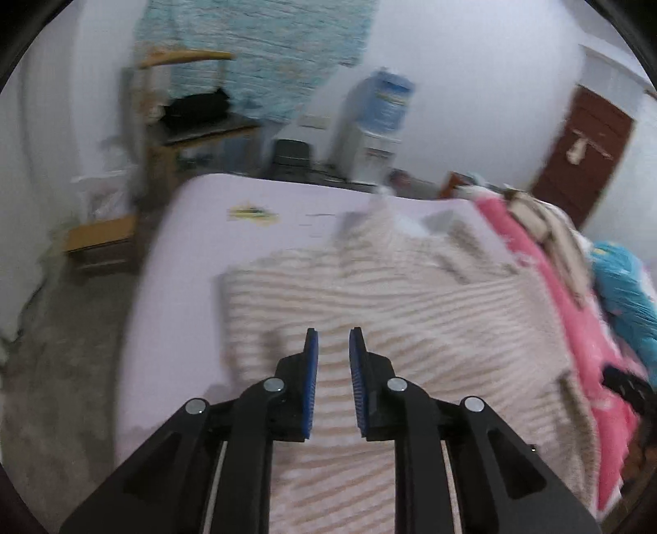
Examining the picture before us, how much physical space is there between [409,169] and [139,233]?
67.00 inches

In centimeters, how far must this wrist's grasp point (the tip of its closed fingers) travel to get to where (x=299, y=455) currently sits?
8.3

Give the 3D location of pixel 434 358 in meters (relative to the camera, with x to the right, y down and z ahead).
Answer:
(0.089, 0.069, 0.192)

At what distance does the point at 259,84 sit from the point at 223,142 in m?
0.408

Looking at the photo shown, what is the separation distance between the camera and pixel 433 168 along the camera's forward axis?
1.687m

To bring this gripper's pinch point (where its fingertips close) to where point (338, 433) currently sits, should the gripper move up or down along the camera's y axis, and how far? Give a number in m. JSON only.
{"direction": "down", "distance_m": 0.069}

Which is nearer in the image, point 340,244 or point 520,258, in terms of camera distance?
point 340,244

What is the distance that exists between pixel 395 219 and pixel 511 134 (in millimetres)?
2289

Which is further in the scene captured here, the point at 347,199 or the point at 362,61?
the point at 362,61

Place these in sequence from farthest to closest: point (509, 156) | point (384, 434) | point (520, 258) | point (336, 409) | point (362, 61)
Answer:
point (509, 156), point (362, 61), point (520, 258), point (336, 409), point (384, 434)

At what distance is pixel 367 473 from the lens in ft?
0.482

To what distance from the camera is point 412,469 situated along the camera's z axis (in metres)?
0.047

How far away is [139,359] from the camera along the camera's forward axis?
0.164 metres

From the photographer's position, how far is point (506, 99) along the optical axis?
126.3cm

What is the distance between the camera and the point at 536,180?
201.3 centimetres

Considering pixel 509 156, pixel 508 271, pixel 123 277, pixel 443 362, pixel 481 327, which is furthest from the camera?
pixel 509 156

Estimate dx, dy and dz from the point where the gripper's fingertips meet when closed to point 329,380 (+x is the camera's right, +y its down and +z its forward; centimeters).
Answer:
(0.1, 3.8, 3.5)

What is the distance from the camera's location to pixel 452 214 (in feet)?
1.188

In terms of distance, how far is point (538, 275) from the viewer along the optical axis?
334mm

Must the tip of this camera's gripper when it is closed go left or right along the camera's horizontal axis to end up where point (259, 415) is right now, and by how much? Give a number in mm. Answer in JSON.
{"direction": "left", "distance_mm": 20}

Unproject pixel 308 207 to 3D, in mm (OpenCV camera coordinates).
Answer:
(-29, -102, 364)

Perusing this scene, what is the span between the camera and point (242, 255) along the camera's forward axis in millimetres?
265

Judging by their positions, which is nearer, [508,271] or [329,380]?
[329,380]

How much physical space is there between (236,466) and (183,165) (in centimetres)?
157.4

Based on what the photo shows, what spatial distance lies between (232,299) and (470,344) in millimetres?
224

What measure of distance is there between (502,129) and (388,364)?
93.85 inches

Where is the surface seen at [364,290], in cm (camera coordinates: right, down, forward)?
(3.7, 1.4, 25.2)
